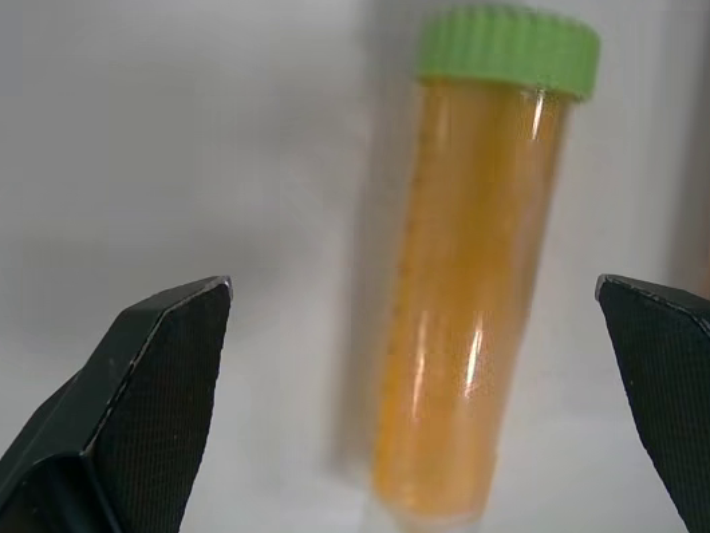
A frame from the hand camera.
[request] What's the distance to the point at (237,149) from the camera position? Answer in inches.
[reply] 4.7 in
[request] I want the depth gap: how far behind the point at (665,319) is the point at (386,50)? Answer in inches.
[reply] 1.3 in
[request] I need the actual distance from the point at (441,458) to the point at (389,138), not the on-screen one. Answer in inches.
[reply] 3.0 in
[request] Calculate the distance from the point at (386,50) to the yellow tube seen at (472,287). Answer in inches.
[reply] 2.2 in
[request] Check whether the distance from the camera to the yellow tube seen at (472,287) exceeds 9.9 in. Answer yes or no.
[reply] no
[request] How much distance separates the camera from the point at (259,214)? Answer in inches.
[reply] 4.9 in
